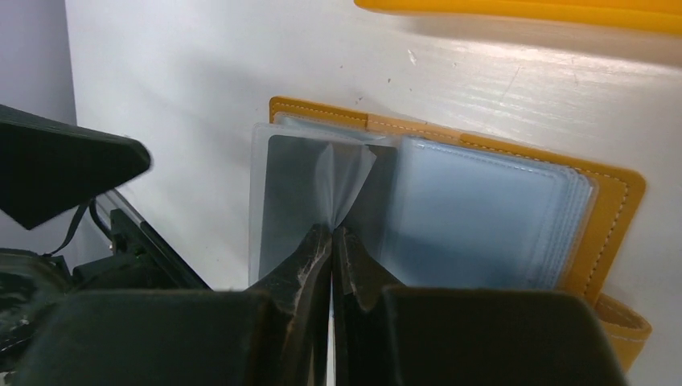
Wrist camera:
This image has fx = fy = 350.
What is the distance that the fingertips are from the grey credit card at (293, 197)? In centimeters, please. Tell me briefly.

About 2.3 centimeters from the grey credit card.

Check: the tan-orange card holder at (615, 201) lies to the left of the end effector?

no

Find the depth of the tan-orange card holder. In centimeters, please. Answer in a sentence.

It's roughly 11.0 centimeters from the lens.

